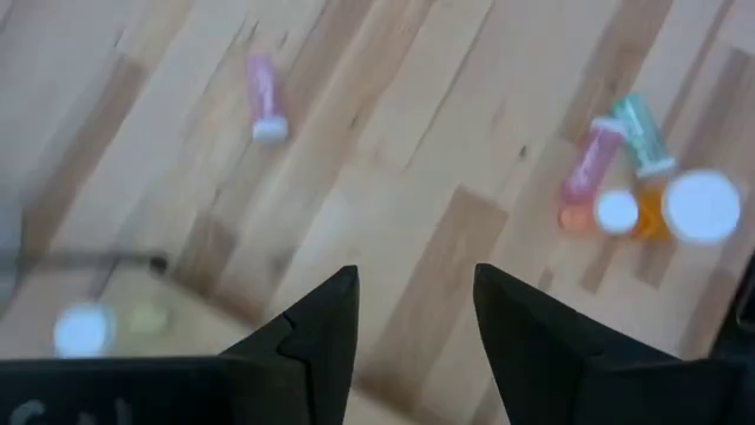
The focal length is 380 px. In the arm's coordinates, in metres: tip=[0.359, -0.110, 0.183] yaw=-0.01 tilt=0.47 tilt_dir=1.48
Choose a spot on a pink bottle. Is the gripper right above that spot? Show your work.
Pink bottle: pixel (604, 142)
Spot straight below the gripper: (384, 269)
Error right in the picture: about 0.166 m
Error up in the picture: about 0.096 m
Picture right, in the arm's axes = (cos(yaw), sin(yaw)) = (cos(-0.01), sin(-0.01)) = (1.000, -0.010)
Picture up, in the arm's axes = (-sin(yaw), cos(yaw)) = (0.010, 1.000)
Move = error right * picture right + error up * picture up = 0.166 * (1.000, -0.010) + 0.096 * (0.010, 1.000) = (0.167, 0.094) m
Target = tip + move = (0.359, -0.110) + (0.167, 0.094) = (0.526, -0.016) m
Length of the move = sqrt(0.167^2 + 0.094^2) = 0.192 m
Lined up (within 0.02 m)? 0.192 >= 0.02, so no
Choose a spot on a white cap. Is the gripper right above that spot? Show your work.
White cap: pixel (701, 196)
Spot straight below the gripper: (384, 269)
Error right in the picture: about 0.194 m
Error up in the picture: about 0.046 m
Picture right, in the arm's axes = (cos(yaw), sin(yaw)) = (cos(-0.01), sin(-0.01)) = (1.000, -0.010)
Picture up, in the arm's axes = (-sin(yaw), cos(yaw)) = (0.010, 1.000)
Move = error right * picture right + error up * picture up = 0.194 * (1.000, -0.010) + 0.046 * (0.010, 1.000) = (0.194, 0.044) m
Target = tip + move = (0.359, -0.110) + (0.194, 0.044) = (0.553, -0.066) m
Length of the move = sqrt(0.194^2 + 0.044^2) = 0.199 m
Lined up (within 0.02 m)? 0.199 >= 0.02, so no
